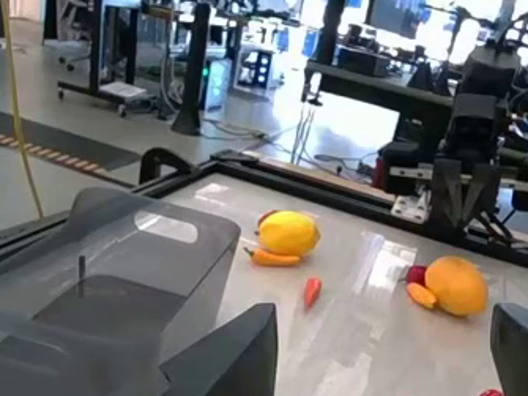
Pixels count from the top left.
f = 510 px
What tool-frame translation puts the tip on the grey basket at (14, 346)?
18.2 cm left, 8.5 cm down and 13.6 cm forward from the fingertips.
